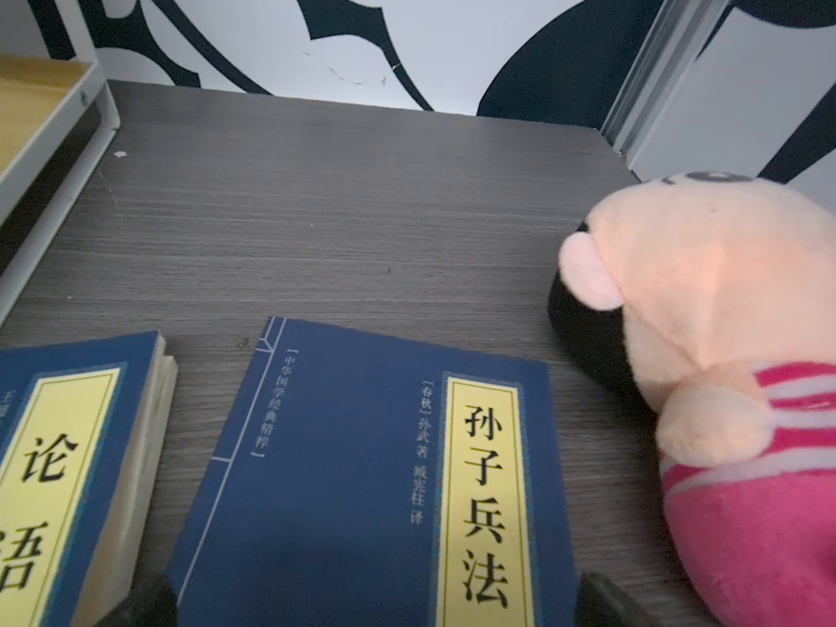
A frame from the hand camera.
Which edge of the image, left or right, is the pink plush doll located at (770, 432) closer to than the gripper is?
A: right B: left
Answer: A: right
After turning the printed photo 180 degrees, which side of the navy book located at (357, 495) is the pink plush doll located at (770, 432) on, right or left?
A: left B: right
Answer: A: left
